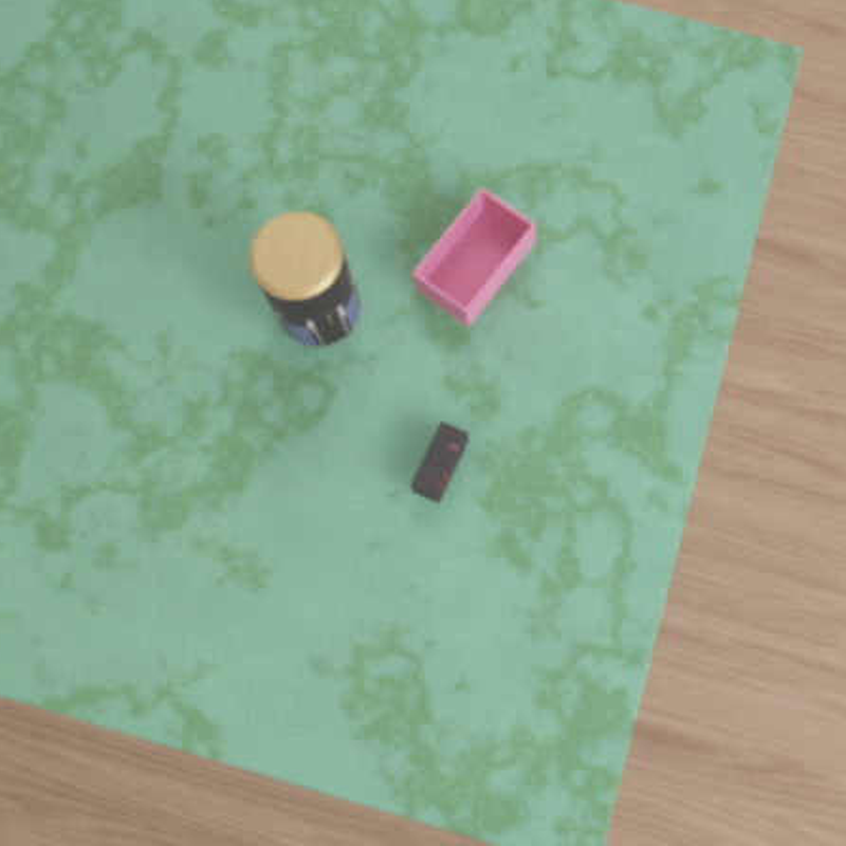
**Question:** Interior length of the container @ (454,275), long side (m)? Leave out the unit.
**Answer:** 0.09

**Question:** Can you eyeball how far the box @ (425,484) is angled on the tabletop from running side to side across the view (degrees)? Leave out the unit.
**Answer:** 65

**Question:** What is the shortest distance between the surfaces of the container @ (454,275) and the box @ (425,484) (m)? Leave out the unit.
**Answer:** 0.09

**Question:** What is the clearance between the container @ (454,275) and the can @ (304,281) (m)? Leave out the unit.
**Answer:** 0.04

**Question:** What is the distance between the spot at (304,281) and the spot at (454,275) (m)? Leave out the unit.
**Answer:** 0.16

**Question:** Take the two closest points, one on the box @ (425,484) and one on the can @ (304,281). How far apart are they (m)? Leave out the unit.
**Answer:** 0.11

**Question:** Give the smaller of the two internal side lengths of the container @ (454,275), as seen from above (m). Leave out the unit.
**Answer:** 0.05

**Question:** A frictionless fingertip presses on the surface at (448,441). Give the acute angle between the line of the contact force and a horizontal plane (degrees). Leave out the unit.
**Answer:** 89

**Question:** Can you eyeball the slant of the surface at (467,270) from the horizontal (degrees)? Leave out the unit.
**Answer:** 0

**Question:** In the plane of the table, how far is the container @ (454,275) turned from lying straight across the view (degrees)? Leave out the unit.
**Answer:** 53

